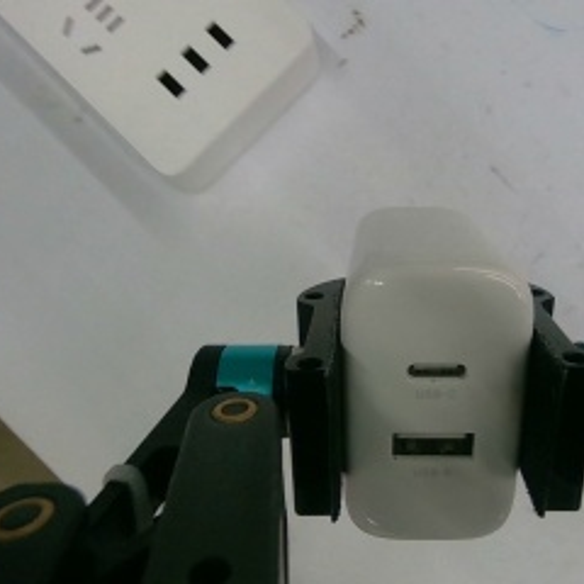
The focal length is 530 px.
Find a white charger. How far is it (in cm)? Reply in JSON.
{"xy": [439, 300], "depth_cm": 8.1}
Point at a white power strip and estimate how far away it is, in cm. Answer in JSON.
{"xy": [188, 69], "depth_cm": 21.3}
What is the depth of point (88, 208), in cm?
24.0
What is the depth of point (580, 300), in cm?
23.6
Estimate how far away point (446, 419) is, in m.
0.087
